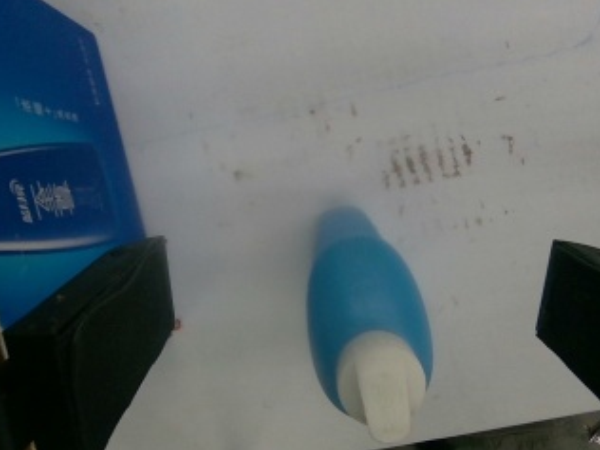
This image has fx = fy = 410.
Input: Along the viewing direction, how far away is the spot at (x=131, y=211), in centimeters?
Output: 32.0 cm.
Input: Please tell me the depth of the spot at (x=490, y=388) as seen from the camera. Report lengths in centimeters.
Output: 34.7 cm.
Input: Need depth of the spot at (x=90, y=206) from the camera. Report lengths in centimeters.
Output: 26.4 cm.
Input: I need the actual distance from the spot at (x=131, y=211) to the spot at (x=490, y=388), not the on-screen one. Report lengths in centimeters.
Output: 33.0 cm.
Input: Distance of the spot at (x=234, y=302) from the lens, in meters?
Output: 0.343 m.
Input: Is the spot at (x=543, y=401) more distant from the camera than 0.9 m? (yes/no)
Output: No.
